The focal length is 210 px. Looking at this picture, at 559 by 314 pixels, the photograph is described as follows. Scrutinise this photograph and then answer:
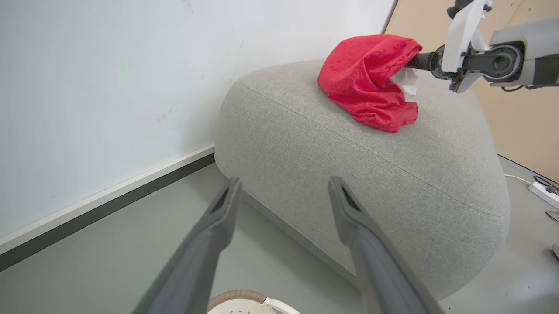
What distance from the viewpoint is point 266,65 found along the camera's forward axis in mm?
669

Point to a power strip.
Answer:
(543, 194)

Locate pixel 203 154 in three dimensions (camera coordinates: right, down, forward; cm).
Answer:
(-23.1, -3.8, 64.2)

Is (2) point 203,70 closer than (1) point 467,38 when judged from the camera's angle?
No

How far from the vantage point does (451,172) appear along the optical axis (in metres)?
0.30

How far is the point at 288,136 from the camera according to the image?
0.37 m

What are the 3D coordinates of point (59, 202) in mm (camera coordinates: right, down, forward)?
(-429, 70, 391)

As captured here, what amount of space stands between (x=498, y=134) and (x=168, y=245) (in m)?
1.70

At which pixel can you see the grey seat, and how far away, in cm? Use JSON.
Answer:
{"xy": [349, 174], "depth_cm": 33.0}

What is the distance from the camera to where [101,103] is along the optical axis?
0.37m

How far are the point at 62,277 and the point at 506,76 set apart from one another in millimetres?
758

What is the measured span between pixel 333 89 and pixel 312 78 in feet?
0.29

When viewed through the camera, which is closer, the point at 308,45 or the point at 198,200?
the point at 198,200

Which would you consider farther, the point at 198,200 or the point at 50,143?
the point at 198,200

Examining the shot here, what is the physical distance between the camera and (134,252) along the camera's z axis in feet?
1.43

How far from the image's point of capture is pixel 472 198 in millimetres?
284

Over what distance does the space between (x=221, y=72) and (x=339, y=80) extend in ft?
1.09

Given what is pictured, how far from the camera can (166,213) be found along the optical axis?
20.65 inches

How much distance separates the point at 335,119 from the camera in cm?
35.7
